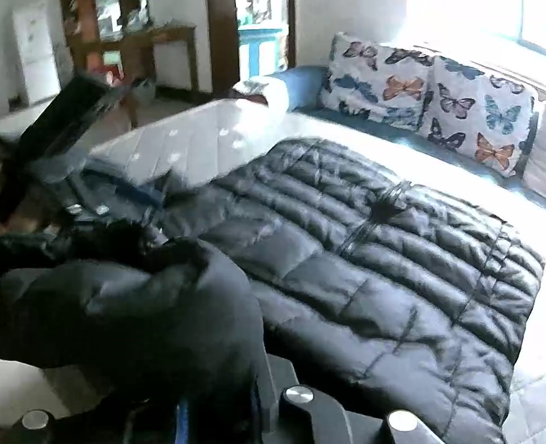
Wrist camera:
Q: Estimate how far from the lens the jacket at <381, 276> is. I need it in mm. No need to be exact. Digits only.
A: 323
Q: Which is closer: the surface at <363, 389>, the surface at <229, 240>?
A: surface at <363, 389>
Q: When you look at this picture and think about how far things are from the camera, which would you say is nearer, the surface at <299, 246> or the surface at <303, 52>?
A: surface at <299, 246>
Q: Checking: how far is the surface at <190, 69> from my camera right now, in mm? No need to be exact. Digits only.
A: 2937
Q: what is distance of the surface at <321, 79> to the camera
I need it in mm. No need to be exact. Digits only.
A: 1882
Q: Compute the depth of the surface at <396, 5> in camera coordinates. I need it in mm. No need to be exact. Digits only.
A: 1639
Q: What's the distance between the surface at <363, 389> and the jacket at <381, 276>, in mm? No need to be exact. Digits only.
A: 142
